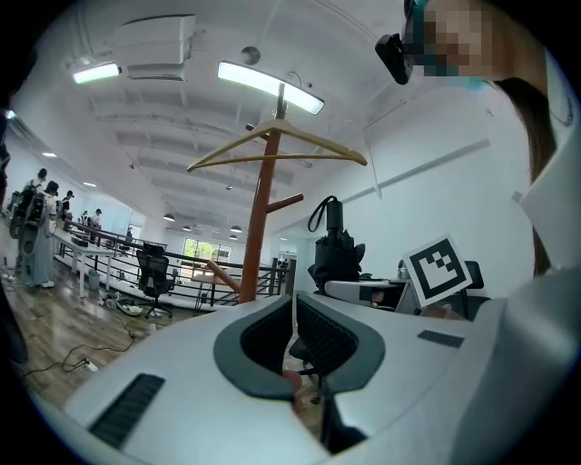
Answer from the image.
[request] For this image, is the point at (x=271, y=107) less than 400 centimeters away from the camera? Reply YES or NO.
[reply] YES
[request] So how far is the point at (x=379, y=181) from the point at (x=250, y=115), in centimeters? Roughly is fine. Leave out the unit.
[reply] 223
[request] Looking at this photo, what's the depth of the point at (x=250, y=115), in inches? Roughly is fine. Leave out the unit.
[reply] 73
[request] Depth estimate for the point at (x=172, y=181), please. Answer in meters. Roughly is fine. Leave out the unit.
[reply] 3.43
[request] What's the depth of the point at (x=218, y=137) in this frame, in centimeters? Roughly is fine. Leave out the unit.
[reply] 237
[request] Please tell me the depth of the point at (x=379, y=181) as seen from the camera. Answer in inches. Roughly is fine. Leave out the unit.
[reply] 54
